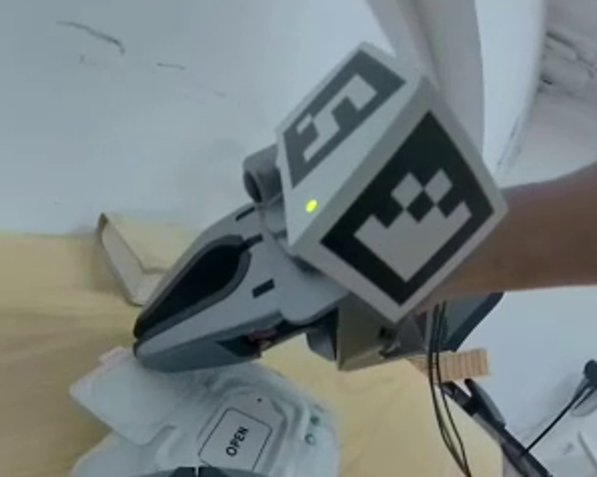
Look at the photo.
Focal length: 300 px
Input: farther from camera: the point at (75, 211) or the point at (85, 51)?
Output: the point at (75, 211)
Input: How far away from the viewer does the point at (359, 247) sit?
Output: 10.3 cm
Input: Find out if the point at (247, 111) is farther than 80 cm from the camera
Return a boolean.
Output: false
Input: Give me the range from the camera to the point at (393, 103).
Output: 9.4 cm
